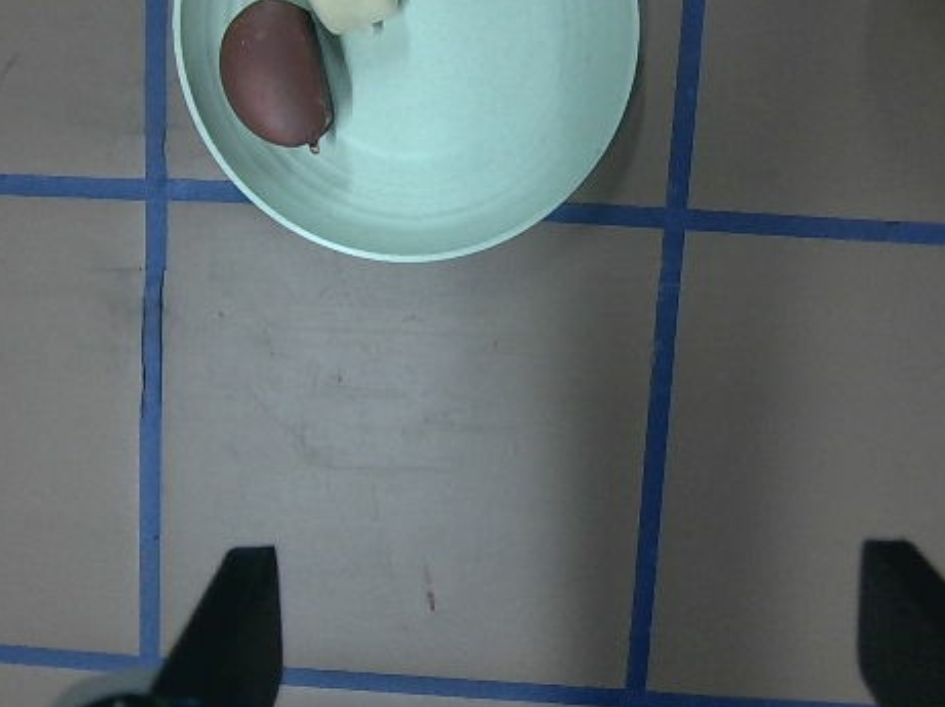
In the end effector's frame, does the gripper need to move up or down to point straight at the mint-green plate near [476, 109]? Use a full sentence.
In the gripper's frame, pointing straight at the mint-green plate near [476, 109] requires the gripper to move up.
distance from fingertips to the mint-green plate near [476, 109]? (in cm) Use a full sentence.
The straight-line distance between the gripper tips and the mint-green plate near [476, 109] is 29.3 centimeters.
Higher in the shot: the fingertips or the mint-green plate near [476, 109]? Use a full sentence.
The mint-green plate near [476, 109] is higher in the shot.
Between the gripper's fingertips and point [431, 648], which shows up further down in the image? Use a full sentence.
In the image, point [431, 648] appears further down.
